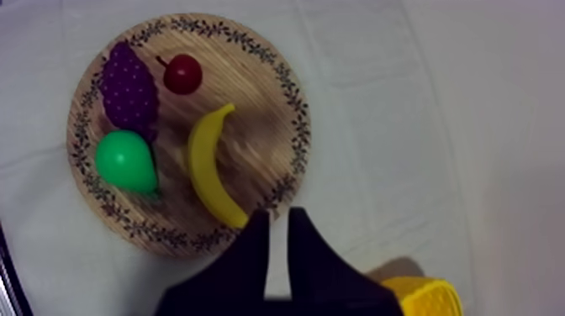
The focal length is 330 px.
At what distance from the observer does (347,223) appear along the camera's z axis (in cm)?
43.7

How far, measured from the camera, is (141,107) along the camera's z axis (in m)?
0.325

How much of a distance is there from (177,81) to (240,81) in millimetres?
84

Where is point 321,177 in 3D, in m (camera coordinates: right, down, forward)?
(0.039, 0.025, 0.429)

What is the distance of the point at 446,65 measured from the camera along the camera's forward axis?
487 millimetres

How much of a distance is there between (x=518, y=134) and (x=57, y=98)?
638mm

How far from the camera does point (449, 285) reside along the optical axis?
0.360m

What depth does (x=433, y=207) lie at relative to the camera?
489 millimetres

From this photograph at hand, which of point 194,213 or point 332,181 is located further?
point 332,181

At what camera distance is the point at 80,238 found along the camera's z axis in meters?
0.325

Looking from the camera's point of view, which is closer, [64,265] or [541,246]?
[64,265]

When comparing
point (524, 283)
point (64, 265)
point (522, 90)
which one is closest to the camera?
point (64, 265)

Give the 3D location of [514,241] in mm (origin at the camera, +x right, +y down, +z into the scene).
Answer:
(372, 138, 439)

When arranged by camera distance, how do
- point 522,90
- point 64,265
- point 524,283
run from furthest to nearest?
point 524,283, point 522,90, point 64,265

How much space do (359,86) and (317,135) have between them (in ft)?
0.331

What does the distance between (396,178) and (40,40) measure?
1.780ft

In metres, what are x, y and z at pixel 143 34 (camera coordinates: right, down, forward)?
(-0.187, -0.157, 0.361)

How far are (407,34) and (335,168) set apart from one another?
0.880ft

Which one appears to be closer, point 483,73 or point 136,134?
point 136,134

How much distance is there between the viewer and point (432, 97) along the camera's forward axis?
50.5cm

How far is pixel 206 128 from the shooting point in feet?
1.177

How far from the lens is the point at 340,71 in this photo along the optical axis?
1.478 feet

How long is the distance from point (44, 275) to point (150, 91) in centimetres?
27.1
